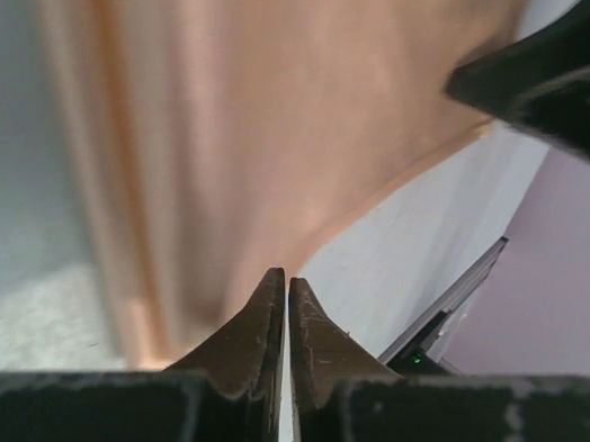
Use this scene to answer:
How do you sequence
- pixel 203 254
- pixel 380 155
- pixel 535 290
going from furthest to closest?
pixel 535 290
pixel 380 155
pixel 203 254

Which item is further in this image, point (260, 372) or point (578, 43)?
point (578, 43)

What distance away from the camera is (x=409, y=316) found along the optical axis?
19.21 inches

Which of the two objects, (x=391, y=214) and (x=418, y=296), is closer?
(x=391, y=214)

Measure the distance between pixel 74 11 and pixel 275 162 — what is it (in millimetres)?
83

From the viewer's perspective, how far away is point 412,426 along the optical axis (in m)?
0.031

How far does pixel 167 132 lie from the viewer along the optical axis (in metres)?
0.119

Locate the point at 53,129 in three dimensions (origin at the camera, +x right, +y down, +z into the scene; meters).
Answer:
(-0.049, -0.019, 0.098)

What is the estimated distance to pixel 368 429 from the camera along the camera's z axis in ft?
0.103

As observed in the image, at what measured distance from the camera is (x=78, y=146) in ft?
0.341

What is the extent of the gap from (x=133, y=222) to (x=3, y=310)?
0.036m

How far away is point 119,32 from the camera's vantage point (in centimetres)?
9.7

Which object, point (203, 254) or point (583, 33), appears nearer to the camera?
point (203, 254)

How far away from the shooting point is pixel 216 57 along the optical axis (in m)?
0.120

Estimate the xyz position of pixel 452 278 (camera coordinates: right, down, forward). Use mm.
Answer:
(182, 67, 561)

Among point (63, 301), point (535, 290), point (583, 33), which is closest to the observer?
point (63, 301)

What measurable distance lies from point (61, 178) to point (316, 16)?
0.085m

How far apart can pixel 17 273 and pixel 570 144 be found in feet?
0.676

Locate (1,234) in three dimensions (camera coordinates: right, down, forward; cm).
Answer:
(-6.2, 0.3, 10.1)

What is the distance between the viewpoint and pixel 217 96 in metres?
0.126

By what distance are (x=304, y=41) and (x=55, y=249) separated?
8.9 cm

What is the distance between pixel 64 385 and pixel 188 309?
133 mm

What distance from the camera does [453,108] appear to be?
10.12 inches
